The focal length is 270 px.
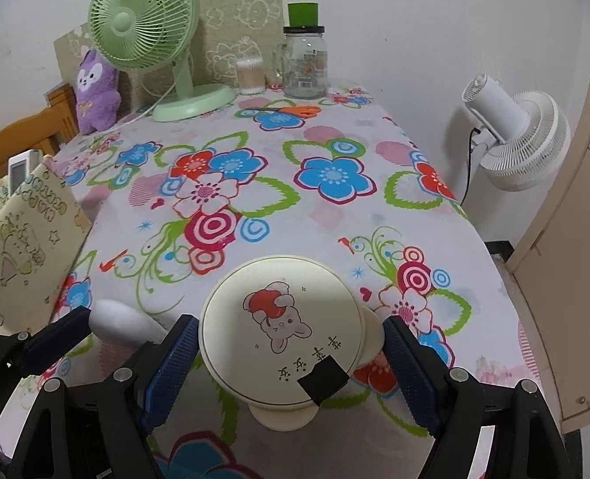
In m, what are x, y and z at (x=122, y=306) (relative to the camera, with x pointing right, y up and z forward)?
(-0.091, -0.035, 0.119)

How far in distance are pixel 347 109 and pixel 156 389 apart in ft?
1.482

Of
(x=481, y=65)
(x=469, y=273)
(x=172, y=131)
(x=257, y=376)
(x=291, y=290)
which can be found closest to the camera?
(x=257, y=376)

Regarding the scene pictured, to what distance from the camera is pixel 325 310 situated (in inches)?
4.57

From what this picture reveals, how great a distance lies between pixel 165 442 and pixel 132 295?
0.365ft

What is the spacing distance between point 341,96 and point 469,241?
384mm

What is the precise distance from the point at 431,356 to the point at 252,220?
0.581 ft

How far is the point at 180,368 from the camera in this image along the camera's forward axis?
8.9 cm

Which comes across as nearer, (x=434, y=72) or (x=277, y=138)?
(x=277, y=138)

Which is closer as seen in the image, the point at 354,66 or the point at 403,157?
the point at 403,157

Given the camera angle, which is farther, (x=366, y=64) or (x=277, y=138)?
(x=366, y=64)

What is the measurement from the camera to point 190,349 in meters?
0.101

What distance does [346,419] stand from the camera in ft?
0.391

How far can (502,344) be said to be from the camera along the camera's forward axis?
13.7 cm

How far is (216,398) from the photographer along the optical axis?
5.08 inches

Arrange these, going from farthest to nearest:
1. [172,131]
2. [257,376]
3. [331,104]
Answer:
[331,104] > [172,131] > [257,376]

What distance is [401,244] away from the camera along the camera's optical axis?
0.668ft

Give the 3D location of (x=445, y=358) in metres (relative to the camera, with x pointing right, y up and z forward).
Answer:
(0.094, -0.073, 0.138)

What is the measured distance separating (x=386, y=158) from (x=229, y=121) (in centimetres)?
24.7

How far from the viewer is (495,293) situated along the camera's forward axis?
166 mm

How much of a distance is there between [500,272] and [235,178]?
1305mm

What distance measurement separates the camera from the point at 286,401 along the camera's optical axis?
0.300ft

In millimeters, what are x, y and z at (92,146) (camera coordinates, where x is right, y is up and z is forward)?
(-401, 189, 403)
